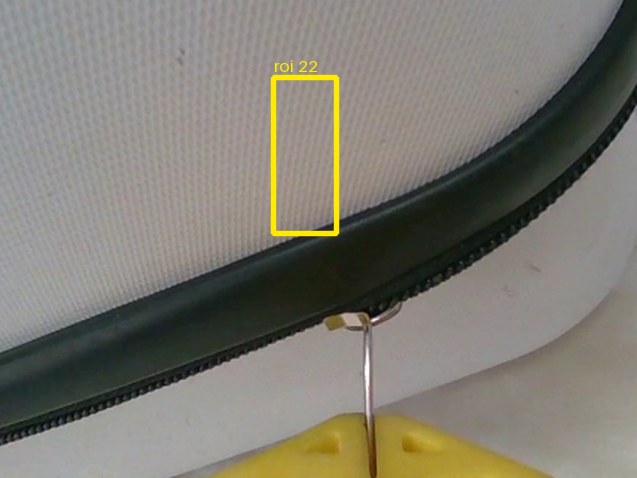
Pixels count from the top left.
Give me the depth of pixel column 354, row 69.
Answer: 6.9 cm
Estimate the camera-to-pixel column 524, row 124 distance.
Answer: 7.6 cm
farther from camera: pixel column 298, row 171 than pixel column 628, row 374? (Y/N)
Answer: N
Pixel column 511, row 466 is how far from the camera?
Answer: 7.2 cm
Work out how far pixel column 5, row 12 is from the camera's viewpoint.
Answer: 6.1 cm
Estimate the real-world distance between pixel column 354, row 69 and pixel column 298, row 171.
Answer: 1.5 cm
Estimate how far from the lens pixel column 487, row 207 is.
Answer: 7.8 cm
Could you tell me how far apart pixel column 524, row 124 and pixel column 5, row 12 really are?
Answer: 6.1 cm
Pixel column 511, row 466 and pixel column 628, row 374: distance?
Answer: 10.5 cm
